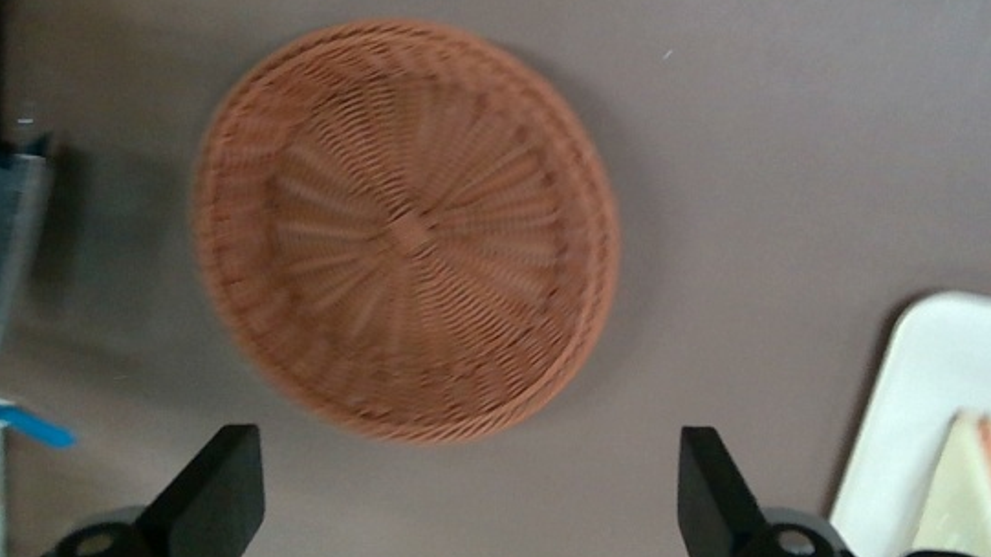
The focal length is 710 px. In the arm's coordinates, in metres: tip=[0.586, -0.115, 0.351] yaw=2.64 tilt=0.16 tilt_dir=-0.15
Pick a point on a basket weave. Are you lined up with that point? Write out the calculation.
Basket weave: at (407, 218)
Spot straight below the gripper: (577, 191)
Error right in the picture ≈ -0.124 m
Error up in the picture ≈ -0.030 m
Picture right, in the arm's axes = (cos(yaw), sin(yaw)) = (cos(2.64), sin(2.64)) = (-0.877, 0.481)
Picture up, in the arm's axes = (-sin(yaw), cos(yaw)) = (-0.481, -0.877)
Move = error right × picture right + error up × picture up = -0.124 × (-0.877, 0.481) + (-0.030) × (-0.481, -0.877) = (0.123, -0.033) m
New position = tip + move = (0.586, -0.115) + (0.123, -0.033) = (0.709, -0.148) m
Length of the move = √(0.123² + (-0.033)²) = 0.127 m
Lined up (within 0.02 m)? 0.127 ≥ 0.02, so no
